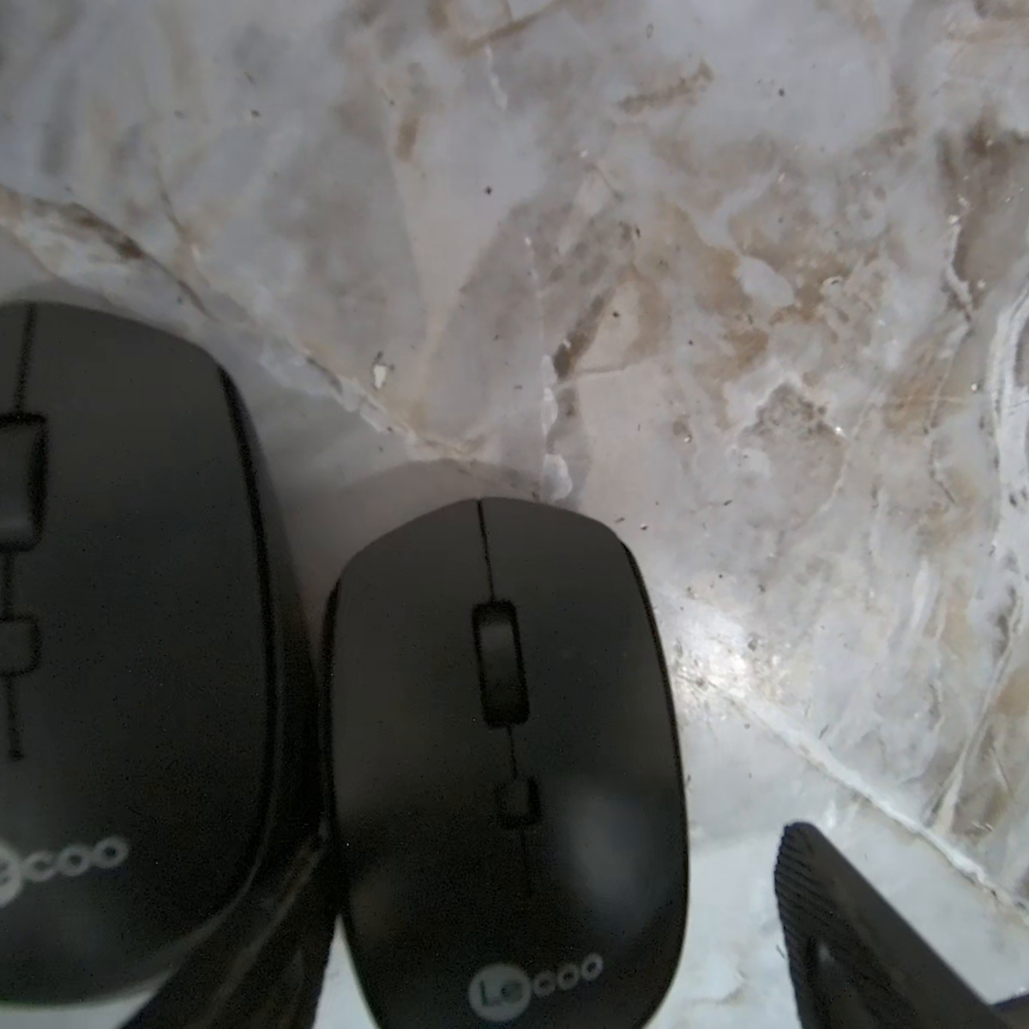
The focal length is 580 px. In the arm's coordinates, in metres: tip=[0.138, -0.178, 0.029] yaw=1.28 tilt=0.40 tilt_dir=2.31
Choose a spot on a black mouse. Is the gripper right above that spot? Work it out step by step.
Black mouse: at (501, 716)
Where the gripper would land: (546, 862)
Gap right in the picture ≈ -0.007 m
Gap up in the picture ≈ 0.025 m
Picture right, in the arm's axes = (cos(yaw), sin(yaw)) = (cos(1.28), sin(1.28)) = (0.287, 0.958)
Picture up, in the arm's axes = (-sin(yaw), cos(yaw)) = (-0.958, 0.287)
Move = gap right × picture right + gap up × picture up = -0.007 × (0.287, 0.958) + 0.025 × (-0.958, 0.287) = (-0.026, 0.000) m
Target = tip + move = (0.138, -0.178) + (-0.026, 0.000) = (0.112, -0.178) m
Length of the move = √((-0.026)² + 0.000²) = 0.026 m
Lined up (within 0.02 m)? 0.026 ≥ 0.02, so no
